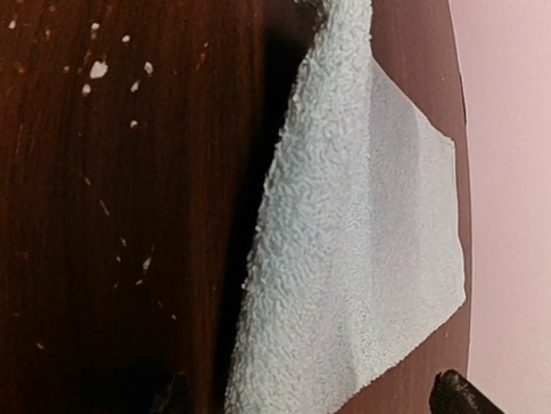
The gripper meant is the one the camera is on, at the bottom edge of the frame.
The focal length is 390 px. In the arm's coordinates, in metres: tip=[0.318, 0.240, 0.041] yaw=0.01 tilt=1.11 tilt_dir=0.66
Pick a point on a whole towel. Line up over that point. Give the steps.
Whole towel: pixel (354, 144)
Where the gripper would land: (224, 373)
Offset right in the picture ≈ 0.008 m
Offset up in the picture ≈ 0.067 m
Picture right, in the arm's axes = (cos(yaw), sin(yaw)) = (cos(0.01), sin(0.01)) = (1.000, 0.010)
Picture up, in the arm's axes = (-sin(yaw), cos(yaw)) = (-0.010, 1.000)
Move = offset right * picture right + offset up * picture up = 0.008 * (1.000, 0.010) + 0.067 * (-0.010, 1.000) = (0.007, 0.067) m
Target = tip + move = (0.318, 0.240) + (0.007, 0.067) = (0.325, 0.307) m
Distance to move = sqrt(0.007^2 + 0.067^2) = 0.067 m
Lined up before the move (within 0.02 m)? 0.067 >= 0.02, so no
